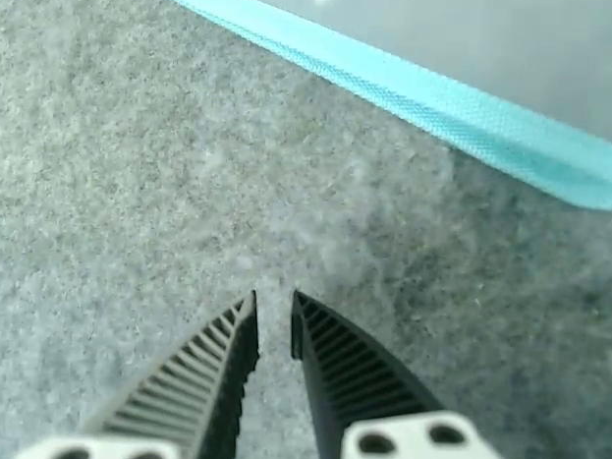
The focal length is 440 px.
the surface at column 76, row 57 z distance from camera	204 millimetres
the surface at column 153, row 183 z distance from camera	177 millimetres
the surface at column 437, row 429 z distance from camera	72 millimetres
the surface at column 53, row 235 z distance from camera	189 millimetres
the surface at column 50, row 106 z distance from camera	204 millimetres
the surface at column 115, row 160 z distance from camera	186 millimetres
